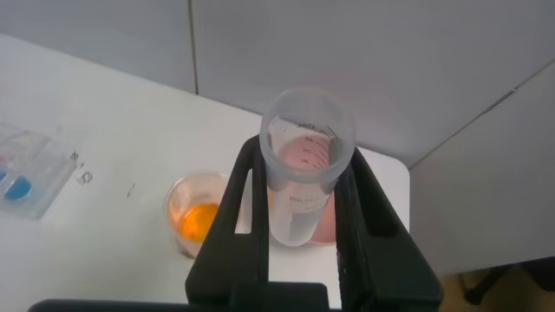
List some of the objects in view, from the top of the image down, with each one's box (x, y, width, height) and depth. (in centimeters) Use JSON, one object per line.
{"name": "clear plastic bag", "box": [0, 122, 75, 97], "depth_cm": 32.9}
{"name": "clear cup with orange liquid", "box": [166, 171, 61, 86], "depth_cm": 37.0}

